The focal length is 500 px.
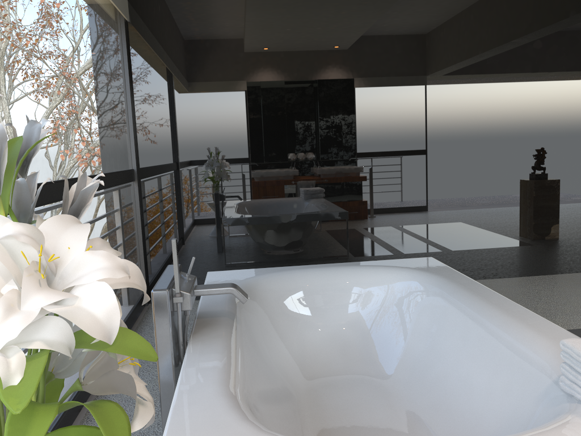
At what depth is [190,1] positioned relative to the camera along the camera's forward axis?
12.5 ft

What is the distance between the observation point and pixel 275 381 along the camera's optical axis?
2232 millimetres

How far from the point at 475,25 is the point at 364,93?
1.05 m

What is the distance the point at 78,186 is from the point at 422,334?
2.06 m

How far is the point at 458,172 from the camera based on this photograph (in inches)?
164

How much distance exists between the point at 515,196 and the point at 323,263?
5.63 feet

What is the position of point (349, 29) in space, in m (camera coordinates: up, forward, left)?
(1.44, 3.94, -0.46)

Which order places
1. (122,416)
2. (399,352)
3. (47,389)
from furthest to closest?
(399,352) → (47,389) → (122,416)

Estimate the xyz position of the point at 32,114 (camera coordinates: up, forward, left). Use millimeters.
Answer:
(562, 2872, 1475)

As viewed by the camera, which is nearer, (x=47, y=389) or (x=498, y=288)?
(x=47, y=389)

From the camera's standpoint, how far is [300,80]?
156 inches

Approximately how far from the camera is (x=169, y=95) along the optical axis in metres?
3.87

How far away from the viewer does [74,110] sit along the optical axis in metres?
8.59

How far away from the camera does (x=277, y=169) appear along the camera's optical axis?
401cm

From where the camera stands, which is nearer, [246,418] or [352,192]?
[246,418]

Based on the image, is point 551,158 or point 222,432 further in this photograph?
point 551,158

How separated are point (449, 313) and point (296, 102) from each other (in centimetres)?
226

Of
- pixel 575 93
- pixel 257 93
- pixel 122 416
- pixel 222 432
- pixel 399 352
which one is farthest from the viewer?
pixel 575 93

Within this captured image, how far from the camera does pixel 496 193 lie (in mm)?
4220

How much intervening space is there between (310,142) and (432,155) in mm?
1011

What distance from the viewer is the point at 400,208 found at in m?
4.15

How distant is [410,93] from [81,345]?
3.77 metres

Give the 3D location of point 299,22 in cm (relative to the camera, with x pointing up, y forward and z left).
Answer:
(147, 390, -7)
